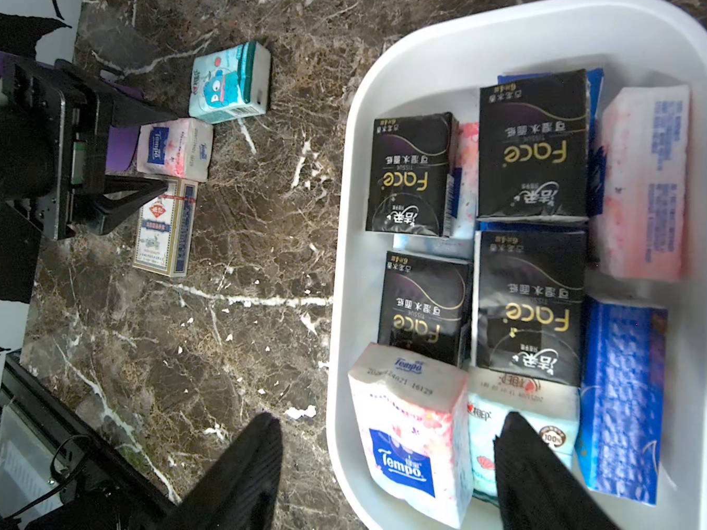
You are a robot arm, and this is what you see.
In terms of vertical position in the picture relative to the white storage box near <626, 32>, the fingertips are further down.
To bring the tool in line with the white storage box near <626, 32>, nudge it right.
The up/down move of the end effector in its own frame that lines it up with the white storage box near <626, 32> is 9.0 cm up.
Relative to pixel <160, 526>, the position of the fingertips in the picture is higher.
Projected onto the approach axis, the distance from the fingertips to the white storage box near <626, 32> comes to 10.8 cm.
